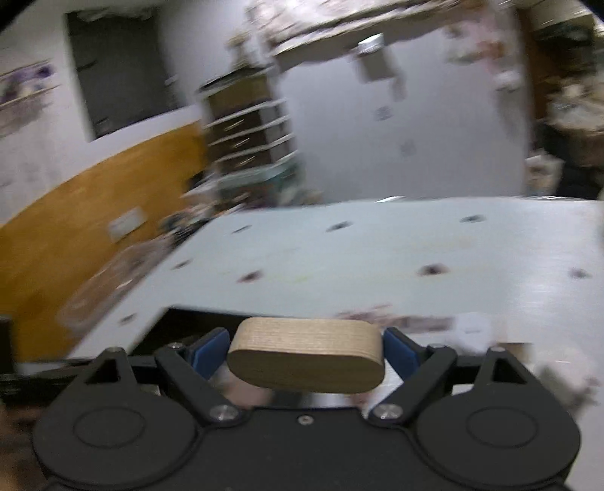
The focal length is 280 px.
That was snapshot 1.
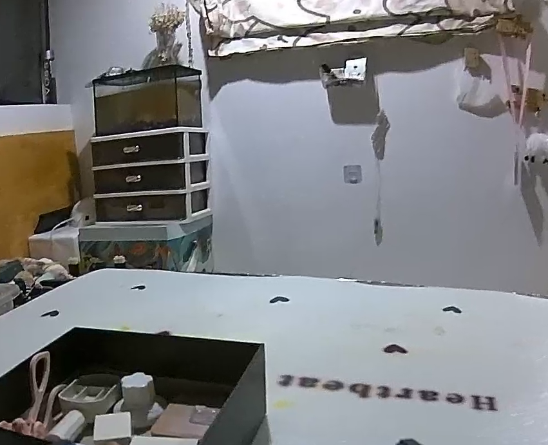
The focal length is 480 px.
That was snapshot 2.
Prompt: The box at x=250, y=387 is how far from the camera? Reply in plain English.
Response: Seen from the camera, the box at x=250, y=387 lies at a depth of 0.352 meters.

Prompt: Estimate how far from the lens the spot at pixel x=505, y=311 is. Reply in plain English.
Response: The estimated depth of the spot at pixel x=505, y=311 from the camera is 0.646 meters.

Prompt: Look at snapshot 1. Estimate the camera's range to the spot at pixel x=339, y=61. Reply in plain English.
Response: The camera is separated from the spot at pixel x=339, y=61 by 1.016 meters.

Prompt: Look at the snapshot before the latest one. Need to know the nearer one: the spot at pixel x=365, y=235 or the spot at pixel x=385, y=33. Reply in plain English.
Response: The spot at pixel x=365, y=235 and the spot at pixel x=385, y=33 differ in depth, and the closer of them is the spot at pixel x=365, y=235.

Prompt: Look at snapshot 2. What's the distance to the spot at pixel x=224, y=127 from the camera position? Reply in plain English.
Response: The camera is separated from the spot at pixel x=224, y=127 by 1.582 meters.

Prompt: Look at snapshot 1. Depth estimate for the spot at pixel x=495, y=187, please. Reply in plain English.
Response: The spot at pixel x=495, y=187 is at a depth of 1.061 meters.

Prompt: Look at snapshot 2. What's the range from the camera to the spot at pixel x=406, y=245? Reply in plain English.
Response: The spot at pixel x=406, y=245 lies at roughly 1.471 meters from the camera.

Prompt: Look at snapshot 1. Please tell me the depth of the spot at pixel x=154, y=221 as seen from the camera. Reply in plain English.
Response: The image puts the spot at pixel x=154, y=221 at a depth of 1.218 meters.

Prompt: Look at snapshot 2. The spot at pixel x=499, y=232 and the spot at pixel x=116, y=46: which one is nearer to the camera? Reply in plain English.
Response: Of the two, the spot at pixel x=499, y=232 and the spot at pixel x=116, y=46, the one nearest the camera is the spot at pixel x=499, y=232.

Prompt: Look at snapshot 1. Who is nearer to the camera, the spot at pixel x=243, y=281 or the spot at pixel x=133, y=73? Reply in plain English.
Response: Of the spot at pixel x=243, y=281 and the spot at pixel x=133, y=73, the one in front from the camera's view is the spot at pixel x=243, y=281.

